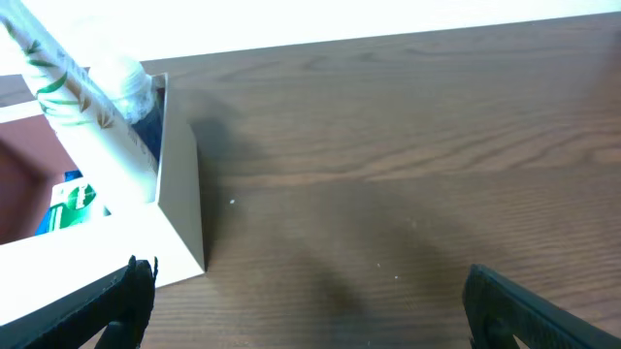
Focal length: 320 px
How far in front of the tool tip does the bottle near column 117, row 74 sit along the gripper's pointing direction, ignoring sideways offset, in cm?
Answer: 19.2 centimetres.
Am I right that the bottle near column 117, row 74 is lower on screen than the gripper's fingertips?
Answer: No.
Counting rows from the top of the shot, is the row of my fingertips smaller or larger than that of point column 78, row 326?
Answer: Smaller.
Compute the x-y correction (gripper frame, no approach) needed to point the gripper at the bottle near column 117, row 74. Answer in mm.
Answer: 156 millimetres left / 39 millimetres up.
